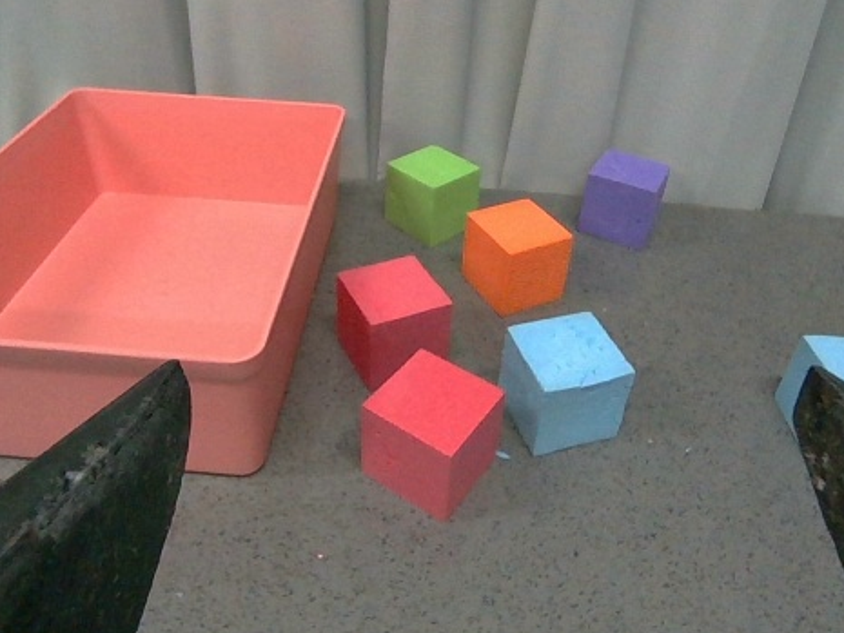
Along where the gripper points, the separation between its tips and the red cube at (x=431, y=423) is 8.5 inches.
In the wrist view, the vertical jog that puts the tool tip in line with the red cube at (x=431, y=423) is 8.0 inches down.
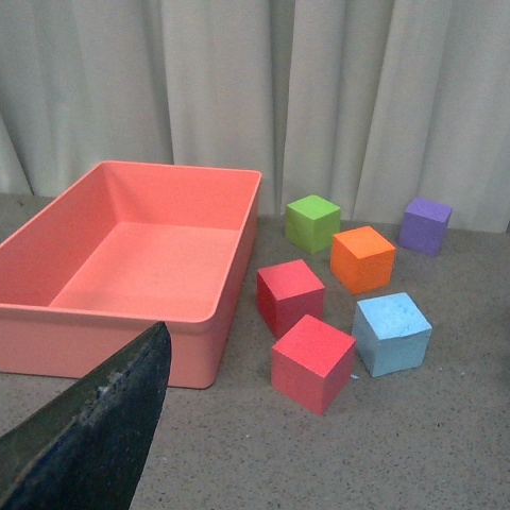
Along where the gripper points, the separation between its tips and the red cube at (x=311, y=358) is 8.5 inches.
In the wrist view, the vertical jog that puts the tool tip in line with the red cube at (x=311, y=358) is 8.0 inches down.
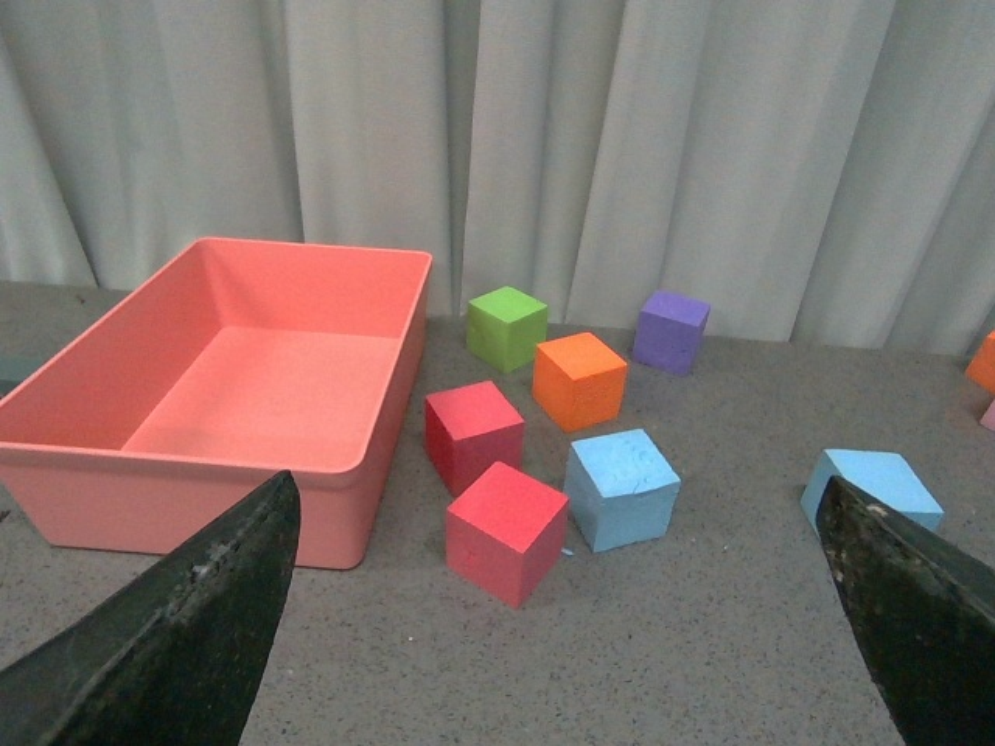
Along where the gripper points, the separation between its tips and the red cube at (x=506, y=524) is 8.5 inches.
In the wrist view, the vertical jog that puts the tool tip in line with the red cube at (x=506, y=524) is 8.0 inches down.
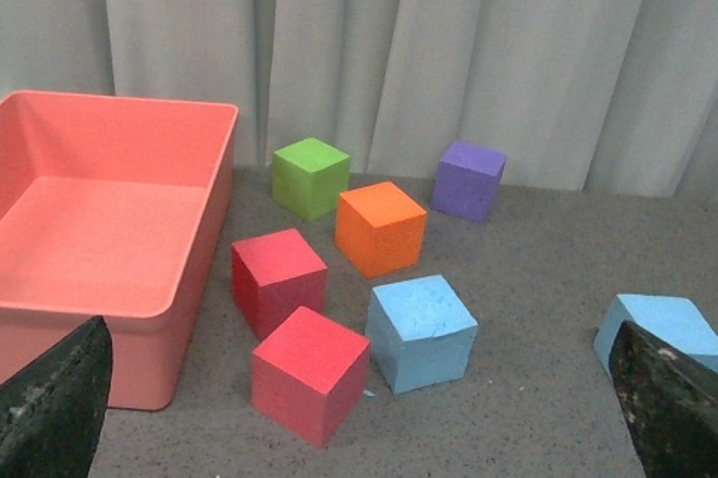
Along where the gripper points, the separation between its tips and the red cube at (x=310, y=365) is 8.6 inches.
In the wrist view, the vertical jog that puts the tool tip in line with the red cube at (x=310, y=365) is 8.0 inches down.
